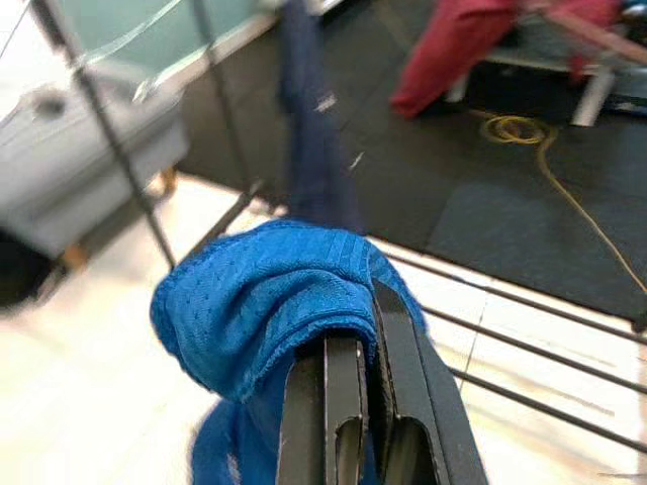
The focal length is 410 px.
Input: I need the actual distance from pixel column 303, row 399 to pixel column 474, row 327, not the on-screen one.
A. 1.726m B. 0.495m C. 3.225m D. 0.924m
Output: D
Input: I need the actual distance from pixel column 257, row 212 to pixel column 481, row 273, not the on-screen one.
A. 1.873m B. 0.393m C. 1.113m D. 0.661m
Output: D
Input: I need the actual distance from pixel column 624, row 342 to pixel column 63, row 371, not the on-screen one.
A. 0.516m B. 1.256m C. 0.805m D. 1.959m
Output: B
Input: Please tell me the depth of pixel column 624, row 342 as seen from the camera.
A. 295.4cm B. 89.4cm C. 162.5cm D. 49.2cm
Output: B
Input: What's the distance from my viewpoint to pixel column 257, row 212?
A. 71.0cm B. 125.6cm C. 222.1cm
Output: B
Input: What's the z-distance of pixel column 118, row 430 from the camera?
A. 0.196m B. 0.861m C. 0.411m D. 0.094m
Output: B
